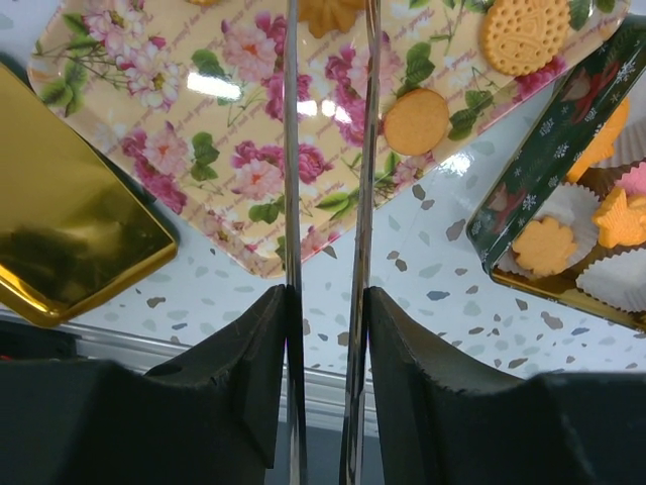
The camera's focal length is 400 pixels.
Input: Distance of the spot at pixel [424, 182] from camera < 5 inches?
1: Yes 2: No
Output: 2: No
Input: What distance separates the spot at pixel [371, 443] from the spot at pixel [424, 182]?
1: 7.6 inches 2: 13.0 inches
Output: 2: 13.0 inches
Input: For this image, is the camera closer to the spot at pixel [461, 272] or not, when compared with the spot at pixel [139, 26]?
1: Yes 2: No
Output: 2: No
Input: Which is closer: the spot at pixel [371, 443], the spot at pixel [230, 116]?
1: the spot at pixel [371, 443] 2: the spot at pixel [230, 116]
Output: 2: the spot at pixel [230, 116]
